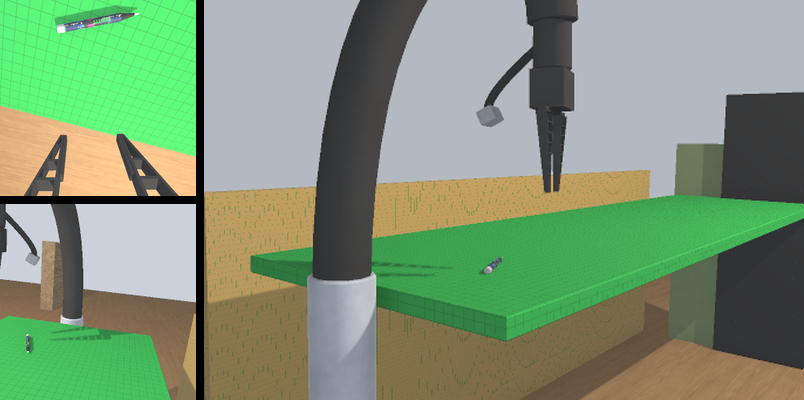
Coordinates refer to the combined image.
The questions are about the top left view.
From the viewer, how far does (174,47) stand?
0.233 m

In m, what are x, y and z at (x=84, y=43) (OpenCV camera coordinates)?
(-0.022, -0.082, 0.217)

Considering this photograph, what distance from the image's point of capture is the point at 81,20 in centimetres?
19.5

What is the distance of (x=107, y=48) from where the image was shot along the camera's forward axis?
224mm

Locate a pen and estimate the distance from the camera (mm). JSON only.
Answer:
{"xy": [94, 22], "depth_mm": 196}

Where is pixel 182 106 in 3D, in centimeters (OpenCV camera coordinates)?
(14.8, 1.5, 28.5)

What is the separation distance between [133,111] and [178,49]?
0.399 ft

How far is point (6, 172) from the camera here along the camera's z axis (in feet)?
4.196

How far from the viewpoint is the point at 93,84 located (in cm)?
24.9

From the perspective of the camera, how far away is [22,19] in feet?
0.632

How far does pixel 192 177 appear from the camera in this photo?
1.451 meters

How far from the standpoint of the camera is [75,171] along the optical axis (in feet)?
4.349
